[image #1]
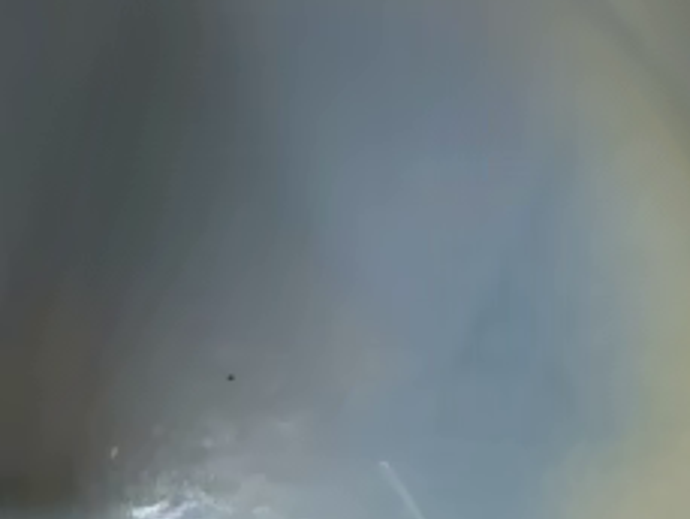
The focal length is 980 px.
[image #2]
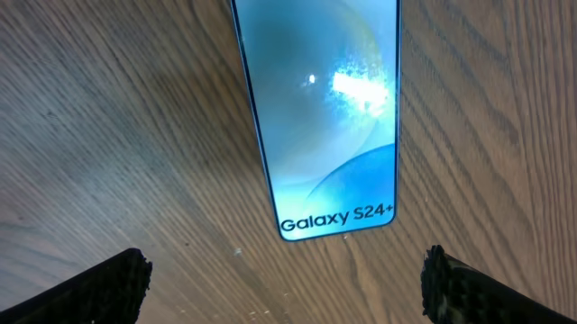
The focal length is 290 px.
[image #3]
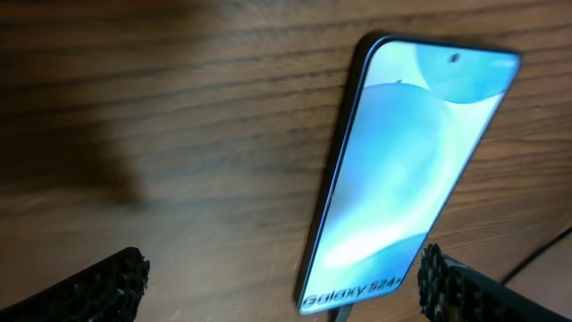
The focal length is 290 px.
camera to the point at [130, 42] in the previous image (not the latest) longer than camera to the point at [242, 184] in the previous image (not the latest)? No
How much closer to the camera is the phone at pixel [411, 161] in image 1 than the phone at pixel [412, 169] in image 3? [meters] 0.062 m
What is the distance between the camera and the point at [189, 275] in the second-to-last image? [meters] 0.200 m
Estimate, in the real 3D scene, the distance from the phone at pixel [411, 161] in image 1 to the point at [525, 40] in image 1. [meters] 0.012 m
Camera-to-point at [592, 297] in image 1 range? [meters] 0.075 m
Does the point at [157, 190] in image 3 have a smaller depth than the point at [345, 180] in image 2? Yes
